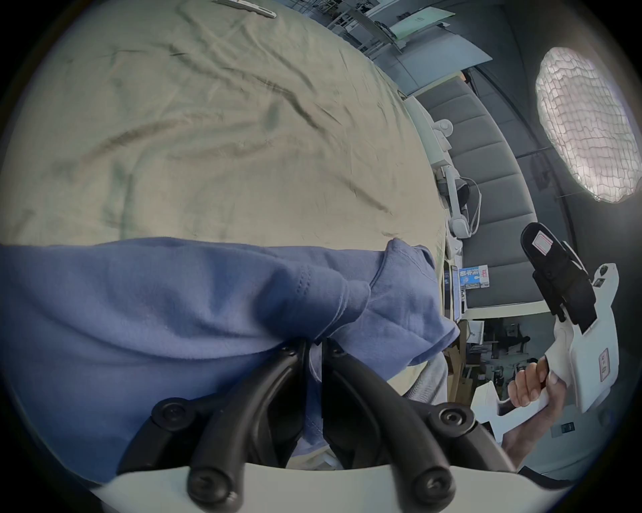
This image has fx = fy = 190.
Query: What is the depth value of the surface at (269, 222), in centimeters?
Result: 12.6 cm
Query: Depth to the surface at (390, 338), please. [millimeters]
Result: 125 mm
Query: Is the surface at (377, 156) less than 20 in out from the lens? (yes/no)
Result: yes
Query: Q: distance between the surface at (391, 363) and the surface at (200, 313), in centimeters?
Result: 12.8 cm
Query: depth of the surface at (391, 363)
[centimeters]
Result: 12.0 cm
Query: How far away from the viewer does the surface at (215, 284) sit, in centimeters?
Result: 8.0 cm
